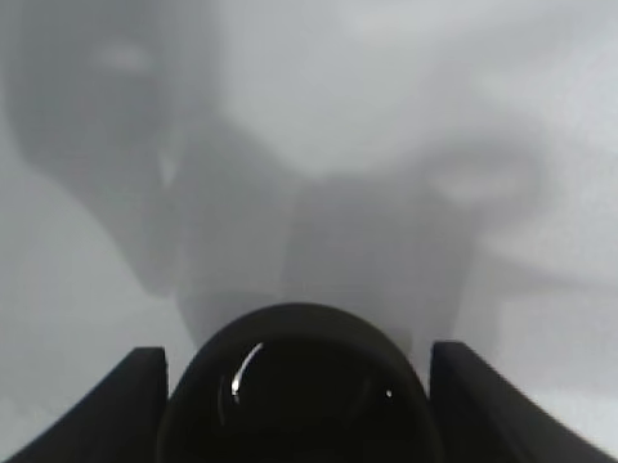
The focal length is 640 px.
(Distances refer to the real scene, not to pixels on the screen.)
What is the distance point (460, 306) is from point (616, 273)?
0.114ft

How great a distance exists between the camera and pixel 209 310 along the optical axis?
16.7cm

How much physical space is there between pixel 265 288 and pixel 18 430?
0.279 ft

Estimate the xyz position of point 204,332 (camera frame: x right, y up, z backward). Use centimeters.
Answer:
(-2.7, -2.6, -16.8)

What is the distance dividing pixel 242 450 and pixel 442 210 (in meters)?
0.073

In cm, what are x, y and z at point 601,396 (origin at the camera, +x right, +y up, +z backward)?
(6.8, -3.9, -15.6)

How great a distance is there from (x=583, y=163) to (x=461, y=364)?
63mm

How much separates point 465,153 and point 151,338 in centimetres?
9.3

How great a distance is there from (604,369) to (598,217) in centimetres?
3.6

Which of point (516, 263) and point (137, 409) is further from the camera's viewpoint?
point (516, 263)

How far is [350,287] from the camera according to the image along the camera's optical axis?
0.160m

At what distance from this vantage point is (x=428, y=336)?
0.525 ft

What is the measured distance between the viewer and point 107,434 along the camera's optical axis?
0.088m

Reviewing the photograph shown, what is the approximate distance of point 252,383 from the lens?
0.156 meters

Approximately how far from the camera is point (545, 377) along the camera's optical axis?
15.7 centimetres

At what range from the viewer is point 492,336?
157mm

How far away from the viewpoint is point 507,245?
0.501ft

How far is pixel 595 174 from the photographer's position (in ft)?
0.481

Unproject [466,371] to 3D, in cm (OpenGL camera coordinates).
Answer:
(2.6, -2.3, -10.8)

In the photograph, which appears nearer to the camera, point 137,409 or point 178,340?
point 137,409
